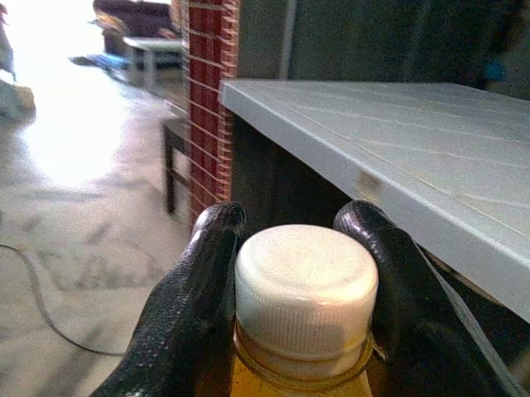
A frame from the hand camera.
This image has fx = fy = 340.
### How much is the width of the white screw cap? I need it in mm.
The white screw cap: about 27 mm.

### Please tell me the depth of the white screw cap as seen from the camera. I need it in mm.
Around 60 mm.

